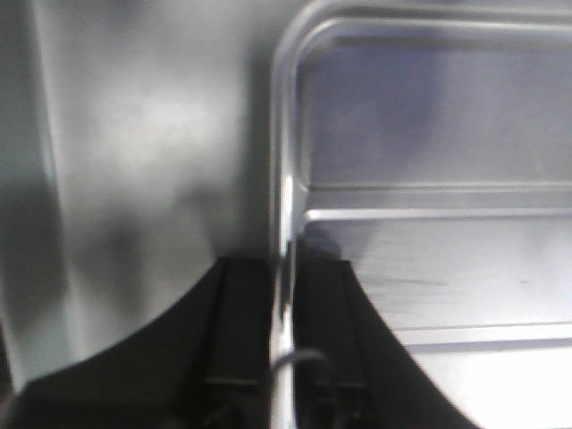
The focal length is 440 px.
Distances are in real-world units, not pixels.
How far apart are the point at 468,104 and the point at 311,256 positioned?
5.8 cm

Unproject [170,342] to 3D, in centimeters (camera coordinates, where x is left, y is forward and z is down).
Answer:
(1.7, 7.3, 2.4)

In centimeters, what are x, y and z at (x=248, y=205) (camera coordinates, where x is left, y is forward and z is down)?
(0.7, 12.1, 0.3)

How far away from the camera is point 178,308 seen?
8.6 cm

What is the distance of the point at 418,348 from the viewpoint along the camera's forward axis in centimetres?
13.9

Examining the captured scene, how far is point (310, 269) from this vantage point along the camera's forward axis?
0.106 m

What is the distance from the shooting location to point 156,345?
7.2 cm

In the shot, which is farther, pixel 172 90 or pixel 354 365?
pixel 172 90

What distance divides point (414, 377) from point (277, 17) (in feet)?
0.274

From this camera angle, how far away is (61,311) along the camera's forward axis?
12.2 cm

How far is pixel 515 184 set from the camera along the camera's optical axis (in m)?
0.126

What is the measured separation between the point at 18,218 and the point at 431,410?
0.319 feet

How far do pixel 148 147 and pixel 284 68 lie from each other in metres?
0.041

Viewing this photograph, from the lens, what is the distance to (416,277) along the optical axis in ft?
0.437

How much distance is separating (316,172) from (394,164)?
2.2 cm

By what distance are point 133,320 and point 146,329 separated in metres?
0.059

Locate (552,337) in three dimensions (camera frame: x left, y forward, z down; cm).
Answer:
(-8.6, 14.1, 4.4)

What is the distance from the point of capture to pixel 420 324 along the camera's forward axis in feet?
0.456

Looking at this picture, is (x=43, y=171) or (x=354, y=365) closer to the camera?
(x=354, y=365)

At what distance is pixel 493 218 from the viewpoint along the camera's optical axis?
0.128 m
